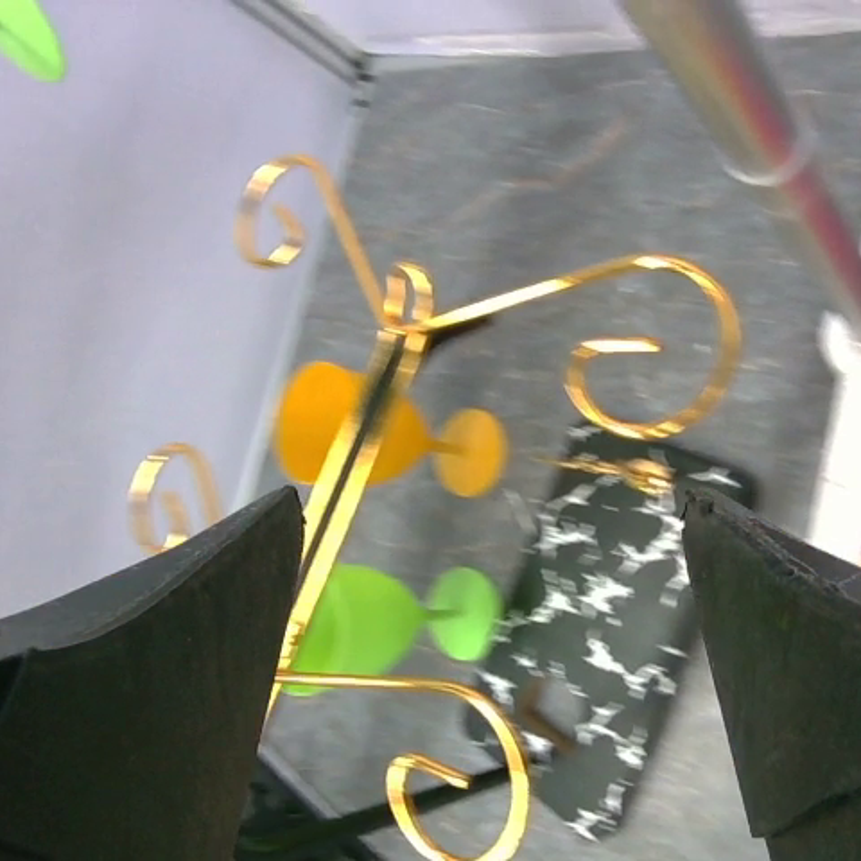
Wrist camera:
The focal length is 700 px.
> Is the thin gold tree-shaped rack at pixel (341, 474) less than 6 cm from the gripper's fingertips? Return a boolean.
false
